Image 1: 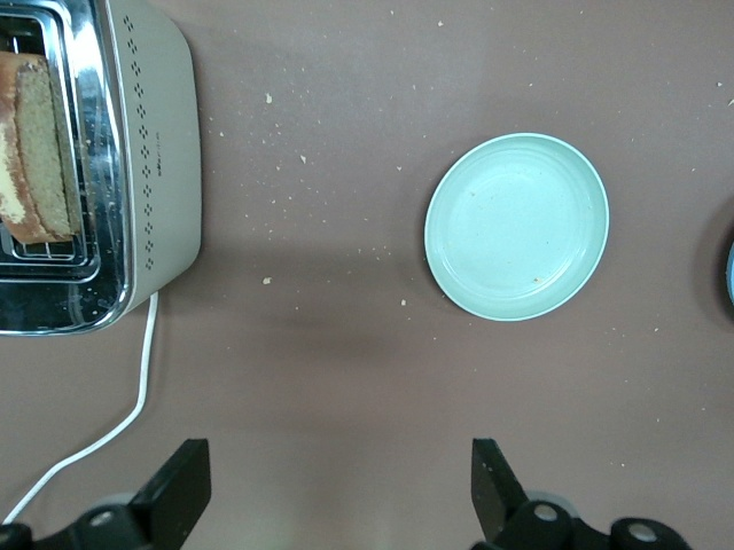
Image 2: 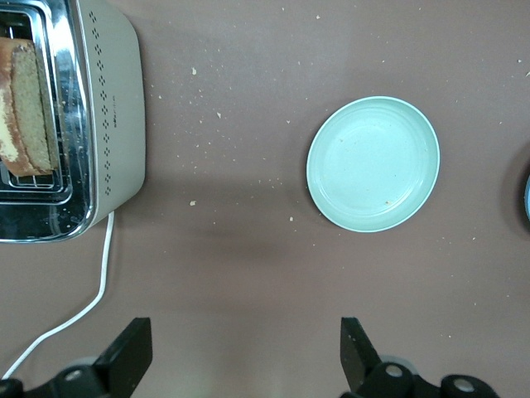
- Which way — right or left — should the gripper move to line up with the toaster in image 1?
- left
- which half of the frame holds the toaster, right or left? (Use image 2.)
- left
